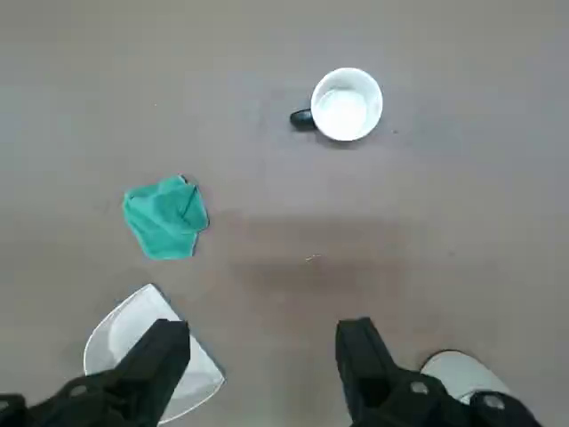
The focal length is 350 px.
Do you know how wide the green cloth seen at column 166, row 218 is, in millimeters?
128 mm

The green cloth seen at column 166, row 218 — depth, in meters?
0.547 m

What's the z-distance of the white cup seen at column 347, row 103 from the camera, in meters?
0.526 m

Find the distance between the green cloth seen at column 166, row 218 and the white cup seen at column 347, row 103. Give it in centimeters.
33.5 cm

